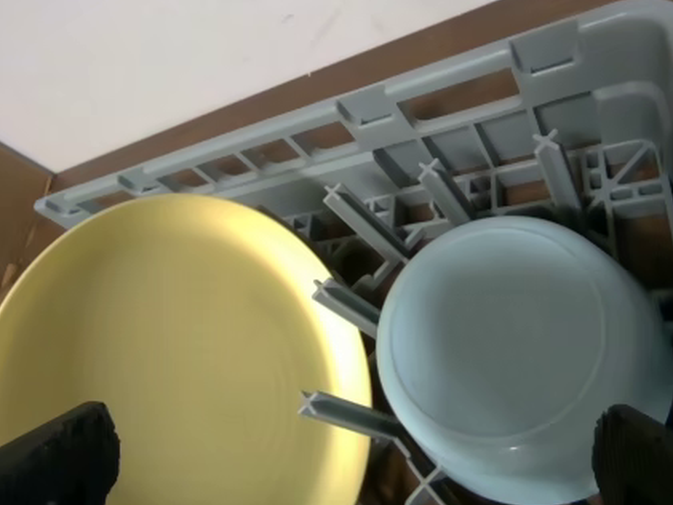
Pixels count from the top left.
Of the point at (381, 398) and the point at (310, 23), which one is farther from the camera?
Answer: The point at (310, 23)
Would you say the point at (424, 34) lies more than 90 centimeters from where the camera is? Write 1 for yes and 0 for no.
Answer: 0
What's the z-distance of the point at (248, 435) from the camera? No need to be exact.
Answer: 25 centimeters
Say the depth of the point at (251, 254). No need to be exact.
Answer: 27 centimeters
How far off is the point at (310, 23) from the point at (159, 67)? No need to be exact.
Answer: 16 centimeters
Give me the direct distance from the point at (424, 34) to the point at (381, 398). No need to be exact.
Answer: 30 centimeters
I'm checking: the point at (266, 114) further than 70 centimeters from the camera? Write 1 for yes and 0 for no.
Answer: 0
